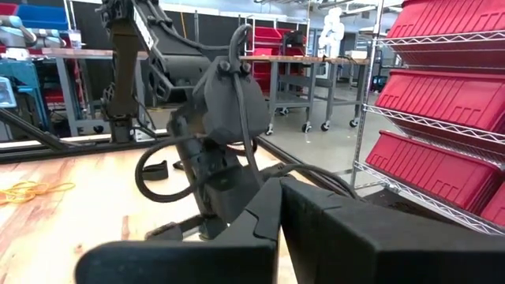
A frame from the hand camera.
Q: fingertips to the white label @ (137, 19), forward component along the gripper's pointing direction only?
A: 28.2 cm.
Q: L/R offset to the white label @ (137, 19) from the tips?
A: 16.7 cm left.
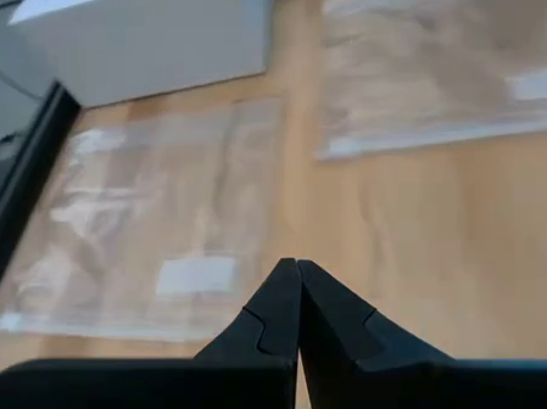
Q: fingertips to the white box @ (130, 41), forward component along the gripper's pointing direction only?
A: 18.1 cm.
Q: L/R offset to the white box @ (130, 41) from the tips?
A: 9.8 cm left.
